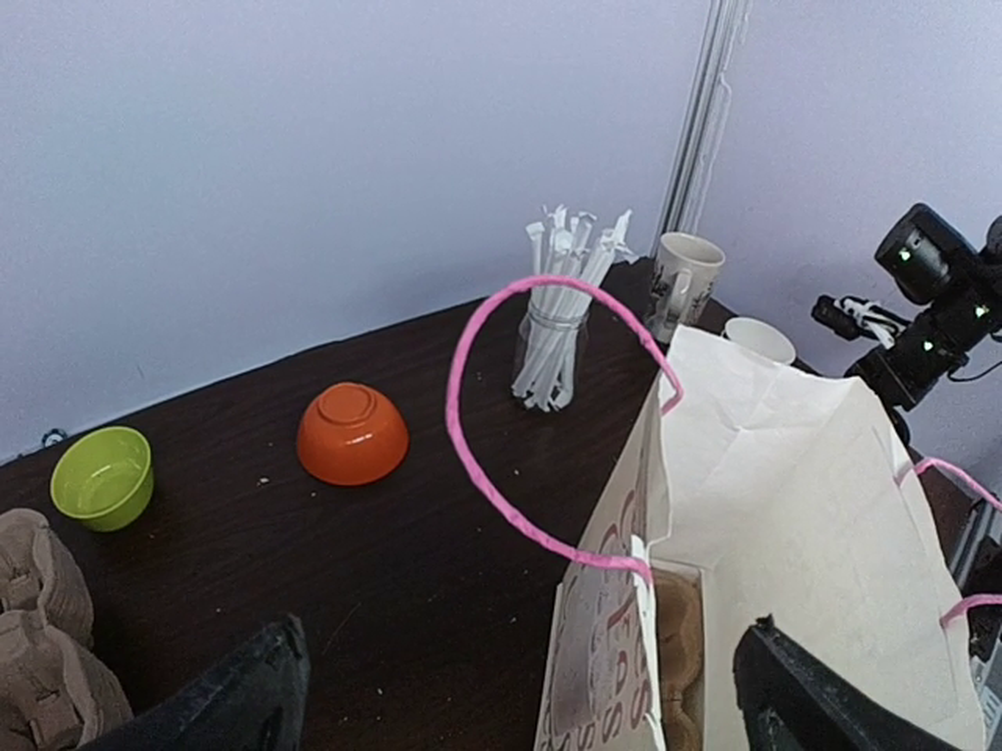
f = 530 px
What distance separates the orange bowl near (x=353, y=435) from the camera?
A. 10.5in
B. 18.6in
B.
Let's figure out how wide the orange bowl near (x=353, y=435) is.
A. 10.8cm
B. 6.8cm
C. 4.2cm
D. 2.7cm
A.
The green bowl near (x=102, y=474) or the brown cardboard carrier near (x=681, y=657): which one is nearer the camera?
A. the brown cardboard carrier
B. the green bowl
A.
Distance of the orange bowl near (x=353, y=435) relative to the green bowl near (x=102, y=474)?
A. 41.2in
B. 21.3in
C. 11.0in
C.
